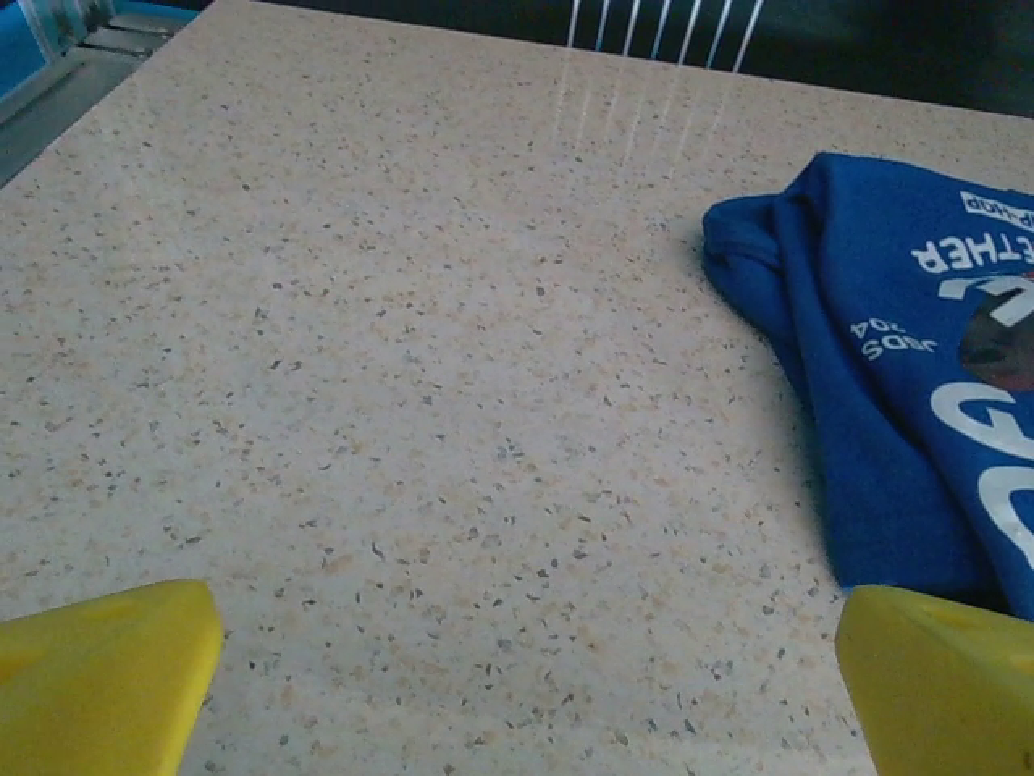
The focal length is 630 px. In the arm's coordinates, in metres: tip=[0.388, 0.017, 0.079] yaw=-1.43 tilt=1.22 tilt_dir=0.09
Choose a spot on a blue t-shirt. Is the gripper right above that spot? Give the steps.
Blue t-shirt: at (884, 274)
Spot straight below the gripper: (486, 738)
Offset right in the picture ≈ 0.135 m
Offset up in the picture ≈ 0.147 m
Picture right, in the arm's axes = (cos(yaw), sin(yaw)) = (cos(-1.43), sin(-1.43)) = (0.140, -0.990)
Picture up, in the arm's axes = (-sin(yaw), cos(yaw)) = (0.990, 0.140)
Move = offset right × picture right + offset up × picture up = 0.135 × (0.140, -0.990) + 0.147 × (0.990, 0.140) = (0.164, -0.113) m
Target = tip + move = (0.388, 0.017) + (0.164, -0.113) = (0.552, -0.096) m
Distance to move = √(0.164² + (-0.113)²) = 0.199 m
Lined up (within 0.02 m)? 0.199 ≥ 0.02, so no
